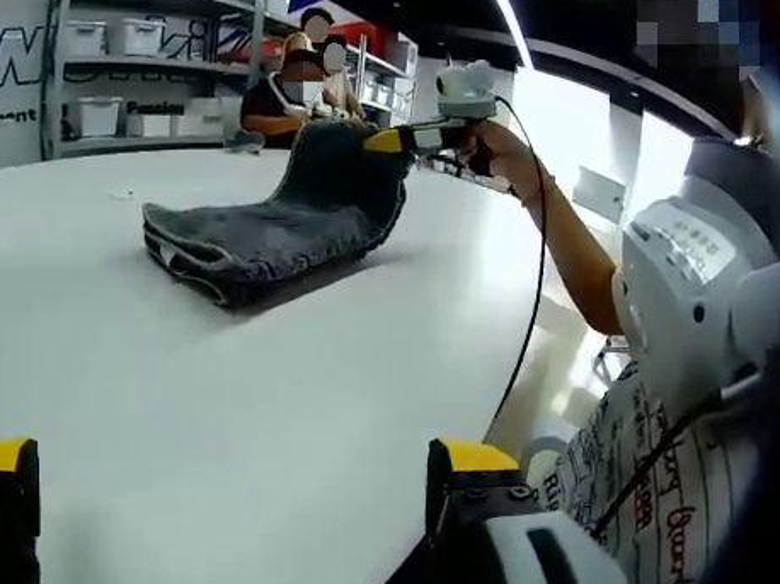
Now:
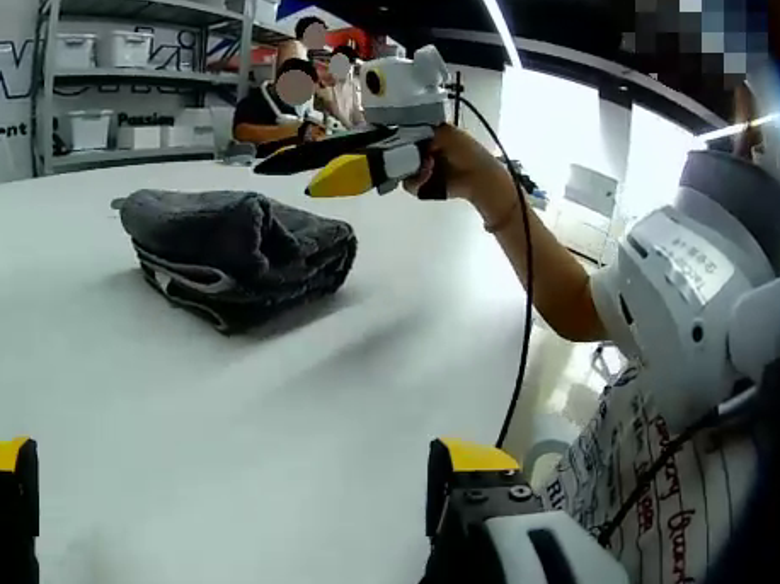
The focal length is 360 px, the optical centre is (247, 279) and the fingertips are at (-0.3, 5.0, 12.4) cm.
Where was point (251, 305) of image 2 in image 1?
[255, 284]
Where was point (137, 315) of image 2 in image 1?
[143, 295]
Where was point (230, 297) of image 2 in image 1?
[234, 275]
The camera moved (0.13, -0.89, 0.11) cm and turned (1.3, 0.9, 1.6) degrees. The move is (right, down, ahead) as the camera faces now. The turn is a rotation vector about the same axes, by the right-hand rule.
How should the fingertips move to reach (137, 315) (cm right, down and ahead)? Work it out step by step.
In image 1: (143, 295)
Lens distortion: too large to triangulate
Depth ≈ 29.8 cm
Right of the camera ≈ -9.5 cm
Down from the camera ≈ 3.1 cm
From the fingertips = (right, down, depth) − fingertips = (-9.5, 3.1, 29.8) − (-0.3, 5.0, 12.4) = (-9.2, -1.9, 17.4) cm
Would the fingertips close on that exact spot? no
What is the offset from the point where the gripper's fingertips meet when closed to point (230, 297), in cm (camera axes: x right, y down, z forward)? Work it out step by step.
In image 1: (234, 275)
Lens distortion: too large to triangulate
Depth ≈ 27.0 cm
Right of the camera = (x − centre x) × depth ÷ focal length = (230 − 247) × 27.0 ÷ 360 = -1.3 cm
Down from the camera = (y − centre y) × depth ÷ focal length = (297 − 279) × 27.0 ÷ 360 = 1.4 cm
From the fingertips = (right, down, depth) − fingertips = (-1.3, 1.4, 27.0) − (-0.3, 5.0, 12.4) = (-1.0, -3.6, 14.6) cm
Would the fingertips close on that exact spot? no
